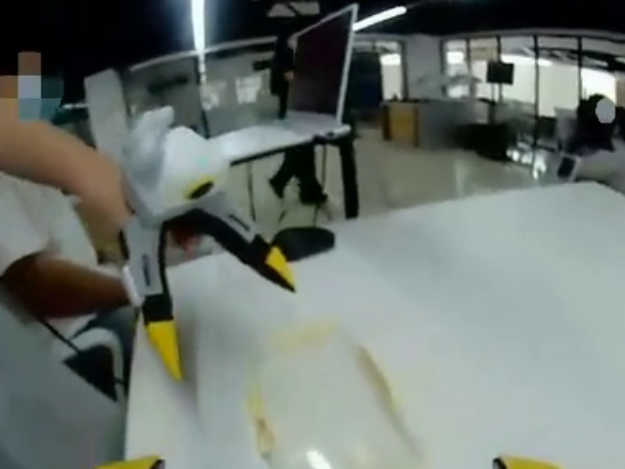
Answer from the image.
camera-to-spot at column 297, row 50 distance:
79.0 cm
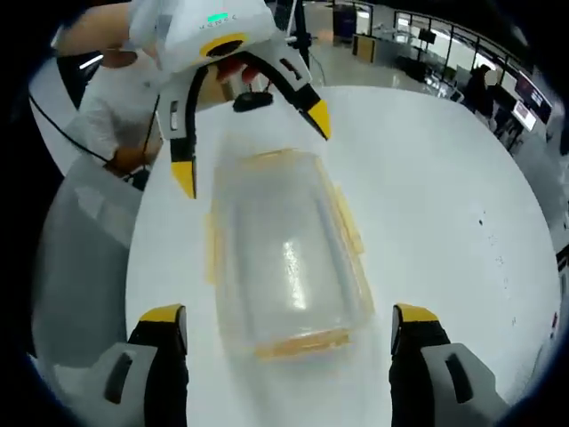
camera-to-spot at column 248, row 173 distance:
27.8 cm
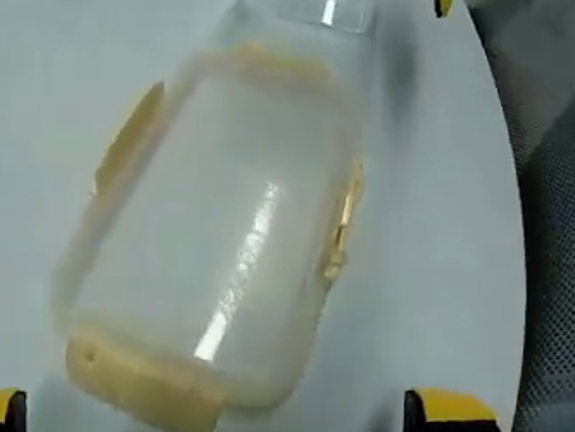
camera-to-spot at column 287, row 237 distance:
16.8 cm
